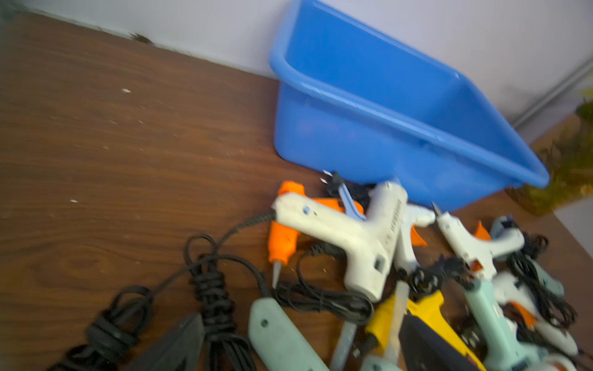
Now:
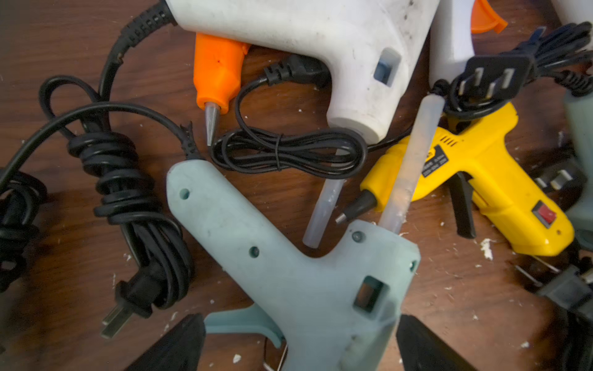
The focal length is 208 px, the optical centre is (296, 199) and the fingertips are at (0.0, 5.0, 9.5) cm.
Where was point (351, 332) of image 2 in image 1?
out of view
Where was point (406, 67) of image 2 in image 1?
[388, 264]
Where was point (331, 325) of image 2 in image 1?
out of view
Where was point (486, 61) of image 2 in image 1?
[424, 270]
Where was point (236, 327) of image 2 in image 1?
out of view
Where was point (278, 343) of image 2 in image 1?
out of view
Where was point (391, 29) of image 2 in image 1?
[380, 245]
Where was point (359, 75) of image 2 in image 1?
[366, 265]
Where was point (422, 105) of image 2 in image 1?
[397, 285]
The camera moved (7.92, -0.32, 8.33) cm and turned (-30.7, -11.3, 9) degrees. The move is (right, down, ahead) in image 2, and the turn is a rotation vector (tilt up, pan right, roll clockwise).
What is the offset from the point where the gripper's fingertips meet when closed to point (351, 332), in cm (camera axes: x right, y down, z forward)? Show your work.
Match in image 1: out of view, so can't triangulate
Depth ≈ 9.2 cm
Right of the camera ≈ 2.4 cm
Down from the camera ≈ 5.5 cm
From the fingertips = (right, down, depth) − fingertips = (2.4, 5.5, 9.2) − (0.0, 5.0, 9.5) = (2.4, 0.5, -0.3) cm
Between the fingers? maybe
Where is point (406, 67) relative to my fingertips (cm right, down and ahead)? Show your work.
Match in image 1: (388, 264)
Lens distortion: small, but non-square pixels can throw off triangulation
Depth ≈ 11.3 cm
Right of the camera ≈ 6.0 cm
Down from the camera ≈ -6.7 cm
From the fingertips = (right, down, depth) − fingertips = (6.0, -6.7, 11.3) − (0.0, 5.0, 9.5) = (6.0, -11.7, 1.8) cm
Between the fingers? no
